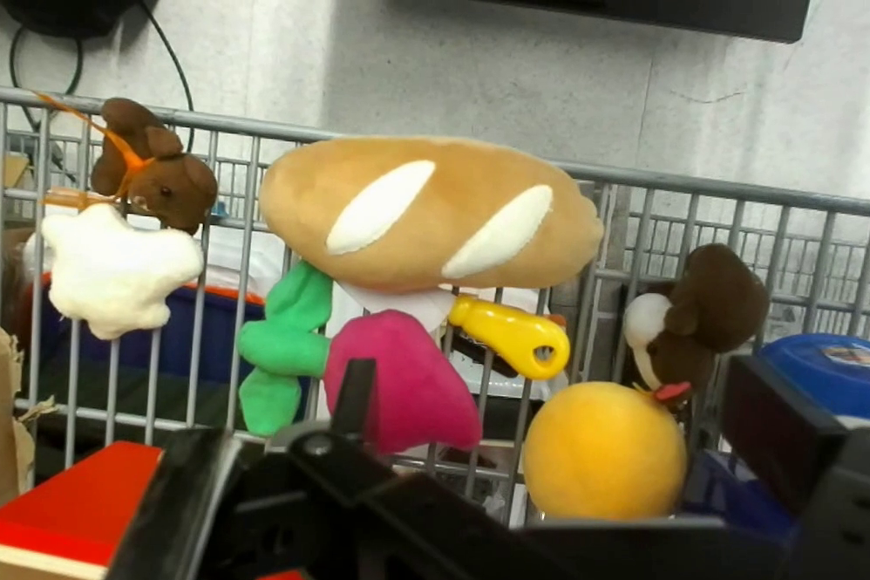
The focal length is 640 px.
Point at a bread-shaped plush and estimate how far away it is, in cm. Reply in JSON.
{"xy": [431, 214], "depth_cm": 23.8}
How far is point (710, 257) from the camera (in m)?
0.256
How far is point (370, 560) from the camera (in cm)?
9.7
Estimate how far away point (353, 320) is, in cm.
28.3
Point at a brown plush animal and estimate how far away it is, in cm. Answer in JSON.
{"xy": [715, 300], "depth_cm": 25.3}
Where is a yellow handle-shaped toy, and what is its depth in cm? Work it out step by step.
Pixel: (513, 335)
Opposite edges: (452, 306), (567, 363)
Apparent size = sqrt((567 - 452)**2 + (363 - 306)**2) = 128 px
Physical size ~ 5.7 cm
Distance from the camera = focal length * physical size / apparent size = 640 * 5.7 / 128 = 28.5 cm
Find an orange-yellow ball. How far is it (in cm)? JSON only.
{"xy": [605, 453], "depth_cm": 25.1}
